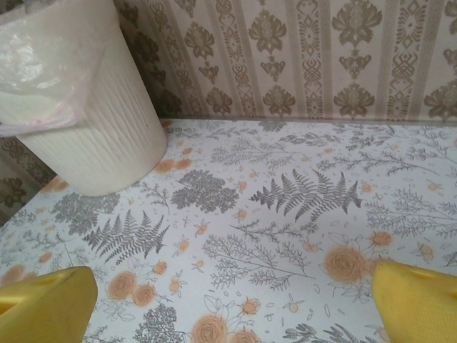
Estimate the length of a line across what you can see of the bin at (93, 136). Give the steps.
Actual size ~ 30.7 cm
Edge pixels: (34, 13), (106, 194)
Size in pixels = sqrt((106 - 34)**2 + (194 - 13)**2) = 195 px
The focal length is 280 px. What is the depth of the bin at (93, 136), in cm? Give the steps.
Depth = focal length * actual size / size in pixels = 280 * 30.7 / 195 = 44.1 cm
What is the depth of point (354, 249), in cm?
33.1
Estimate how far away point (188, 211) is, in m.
0.447
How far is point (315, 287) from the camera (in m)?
0.311
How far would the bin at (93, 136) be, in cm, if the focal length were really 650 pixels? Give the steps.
Depth = focal length * actual size / size in pixels = 650 * 30.7 / 195 = 102.3 cm
